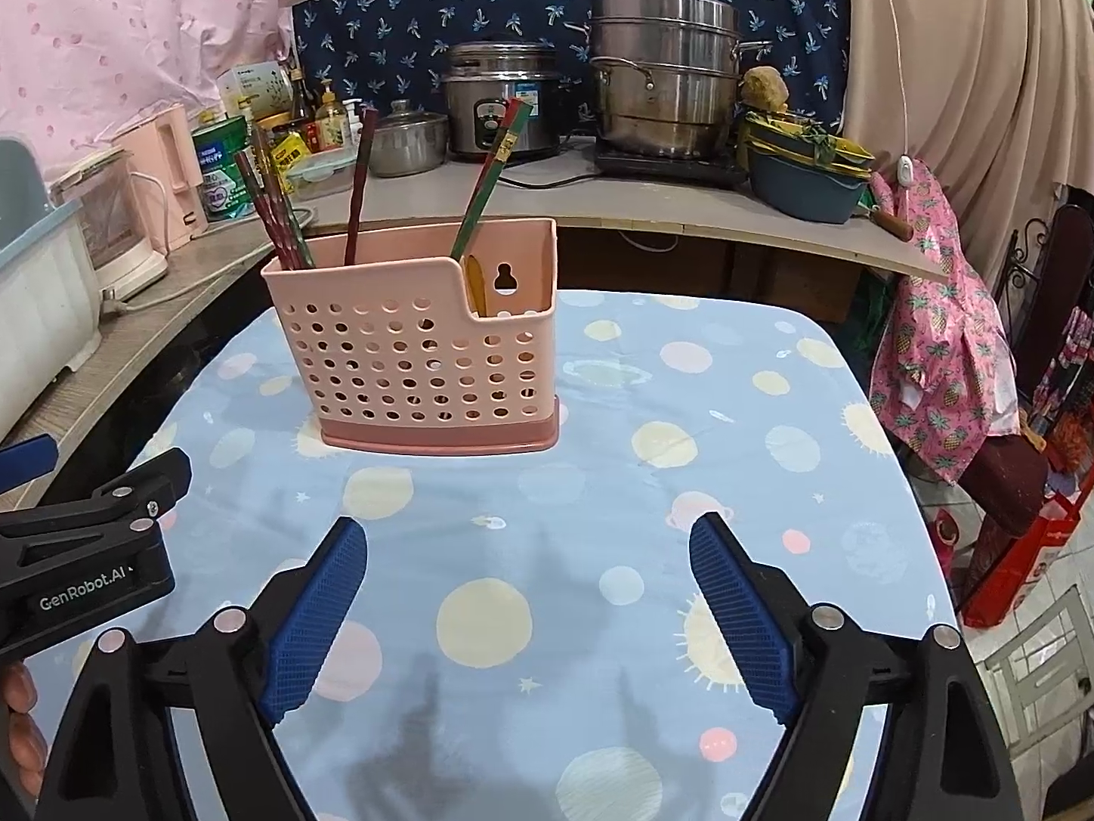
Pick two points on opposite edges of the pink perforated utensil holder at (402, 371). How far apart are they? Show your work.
Real size ≈ 16.0 cm
Edges: (407, 227), (420, 454)
Apparent size = √((420 - 407)² + (454 - 227)²) = 227 px
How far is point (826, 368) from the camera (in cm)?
38.9
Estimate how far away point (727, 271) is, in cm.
75.4
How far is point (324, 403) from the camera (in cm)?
32.2
